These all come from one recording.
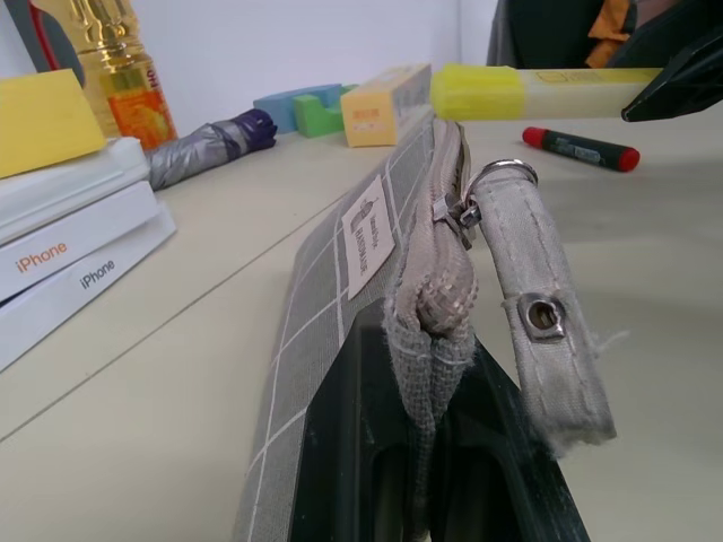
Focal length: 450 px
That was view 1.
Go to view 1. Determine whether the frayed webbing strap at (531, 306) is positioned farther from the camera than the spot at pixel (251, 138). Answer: no
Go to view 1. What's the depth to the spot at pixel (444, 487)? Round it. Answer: 6 centimetres
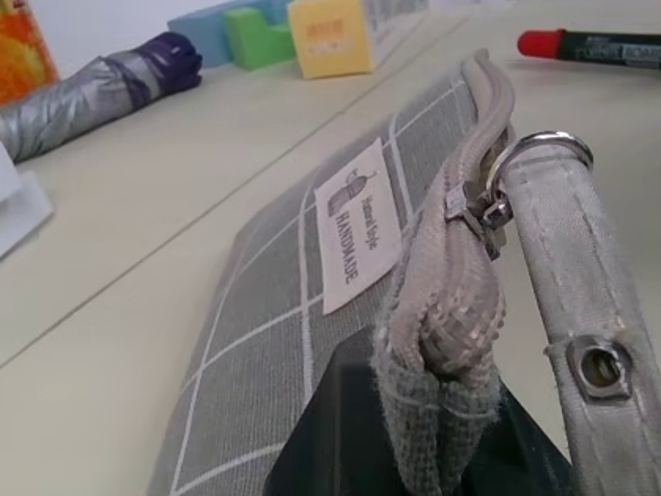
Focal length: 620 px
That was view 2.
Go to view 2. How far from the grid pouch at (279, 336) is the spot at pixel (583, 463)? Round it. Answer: 10 centimetres
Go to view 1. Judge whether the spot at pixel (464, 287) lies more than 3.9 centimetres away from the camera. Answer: yes
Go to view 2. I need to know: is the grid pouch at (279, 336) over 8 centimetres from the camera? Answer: yes
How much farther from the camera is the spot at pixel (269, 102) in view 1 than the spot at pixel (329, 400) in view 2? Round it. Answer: 55 centimetres
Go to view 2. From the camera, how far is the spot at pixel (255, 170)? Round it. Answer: 35 centimetres
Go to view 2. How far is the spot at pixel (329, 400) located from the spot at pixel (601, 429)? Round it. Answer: 3 centimetres
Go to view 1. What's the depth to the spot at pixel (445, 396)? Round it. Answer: 6 centimetres
